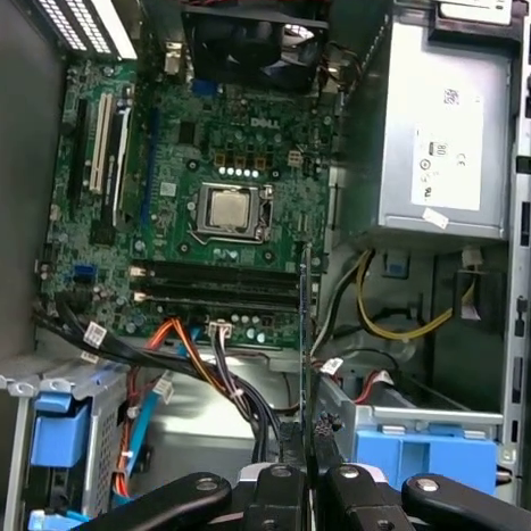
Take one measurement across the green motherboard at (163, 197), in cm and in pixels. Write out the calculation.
Physical span ≈ 24.4 cm
Endpoints: (54, 182), (327, 221)
Apparent span = √((327 − 54)² + (221 − 182)²) = 276 px
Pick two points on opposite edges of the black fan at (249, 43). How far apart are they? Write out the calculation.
Physical span ≈ 9.2 cm
Endpoints: (187, 40), (322, 47)
Apparent span = √((322 − 187)² + (47 − 40)²) = 135 px
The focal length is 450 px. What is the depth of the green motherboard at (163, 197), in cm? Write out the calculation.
Distance from the camera = focal length × physical span ÷ apparent span = 450 × 24.4 ÷ 276 = 39.8 cm
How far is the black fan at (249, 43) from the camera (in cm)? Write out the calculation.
Distance from the camera = focal length × physical span ÷ apparent span = 450 × 9.2 ÷ 135 = 30.7 cm
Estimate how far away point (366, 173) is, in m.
0.311
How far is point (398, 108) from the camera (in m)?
0.276
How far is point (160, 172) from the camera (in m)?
0.403
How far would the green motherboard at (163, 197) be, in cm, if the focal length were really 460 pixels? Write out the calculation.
Distance from the camera = focal length × physical span ÷ apparent span = 460 × 24.4 ÷ 276 = 40.7 cm
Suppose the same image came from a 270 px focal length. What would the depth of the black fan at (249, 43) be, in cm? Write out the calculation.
Distance from the camera = focal length × physical span ÷ apparent span = 270 × 9.2 ÷ 135 = 18.4 cm
